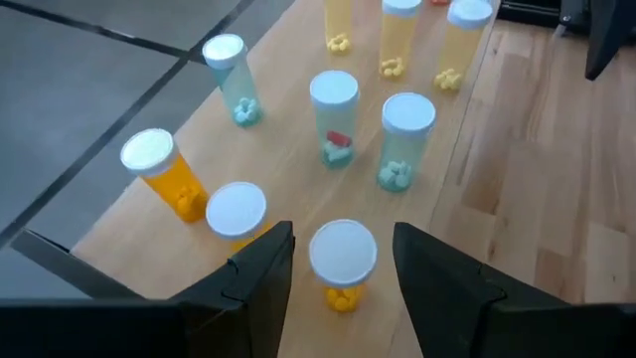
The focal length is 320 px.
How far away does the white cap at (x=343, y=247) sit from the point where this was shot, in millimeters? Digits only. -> 125
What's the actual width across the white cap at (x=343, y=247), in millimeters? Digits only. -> 26
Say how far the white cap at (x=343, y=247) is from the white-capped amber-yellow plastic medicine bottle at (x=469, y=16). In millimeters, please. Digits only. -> 174
